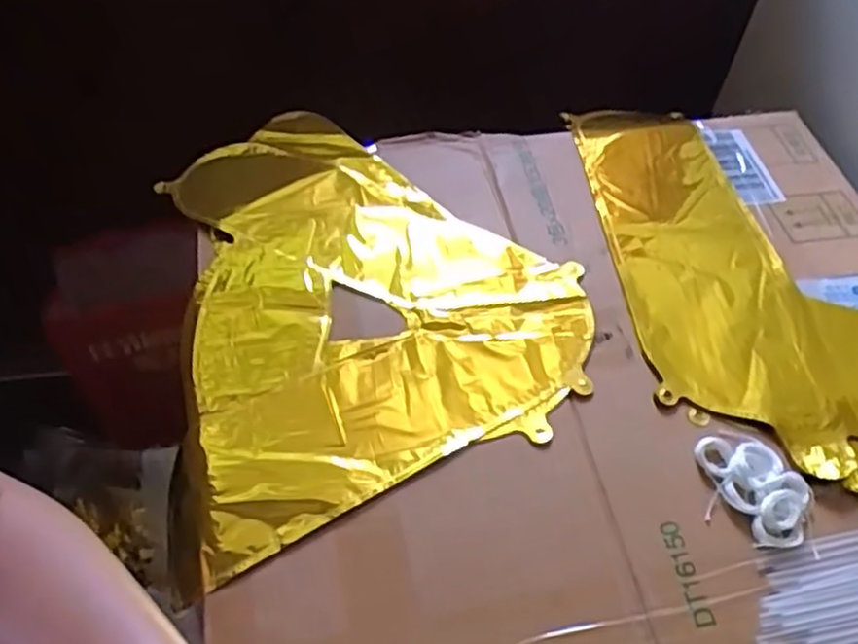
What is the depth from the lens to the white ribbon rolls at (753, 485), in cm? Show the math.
Edges: (697, 442), (803, 541)
Real span parallel to the image plane ≈ 9.2 cm
Span in the image = sqrt((803 - 697)^2 + (541 - 442)^2) = 145 px
Focal length ≈ 760 px
Distance = focal length * real span / span in the image = 760 * 9.2 / 145 = 48.2 cm
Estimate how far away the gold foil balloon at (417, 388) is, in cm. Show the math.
Edges: (287, 112), (287, 547)
Real span parallel to the image plane ≈ 34.4 cm
Span in the image = 547 - 112 = 435 px
Distance = focal length * real span / span in the image = 760 * 34.4 / 435 = 60.1 cm
